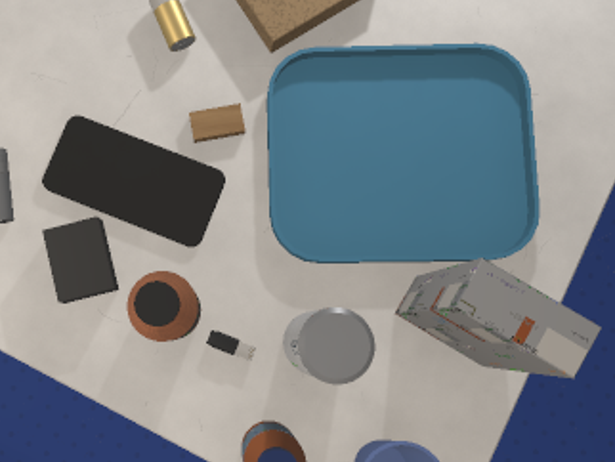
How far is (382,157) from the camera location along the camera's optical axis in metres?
0.688

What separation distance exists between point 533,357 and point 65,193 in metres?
0.396

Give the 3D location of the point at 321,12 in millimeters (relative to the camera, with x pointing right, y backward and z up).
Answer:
(12, -672, 192)

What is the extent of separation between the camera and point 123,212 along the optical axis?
65.0 centimetres

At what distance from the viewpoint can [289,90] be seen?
2.254ft

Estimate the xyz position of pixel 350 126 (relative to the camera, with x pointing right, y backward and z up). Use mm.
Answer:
(37, -689, 93)

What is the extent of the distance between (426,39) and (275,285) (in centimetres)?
26.4

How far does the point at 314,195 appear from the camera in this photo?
2.221 feet

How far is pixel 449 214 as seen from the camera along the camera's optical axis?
688 millimetres

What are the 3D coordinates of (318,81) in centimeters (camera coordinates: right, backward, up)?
(0.8, -69.1, 13.6)

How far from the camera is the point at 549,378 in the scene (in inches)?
60.55

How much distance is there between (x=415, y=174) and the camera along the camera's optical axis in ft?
2.263

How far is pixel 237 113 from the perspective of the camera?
0.669 m

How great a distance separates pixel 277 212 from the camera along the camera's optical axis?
0.671 metres
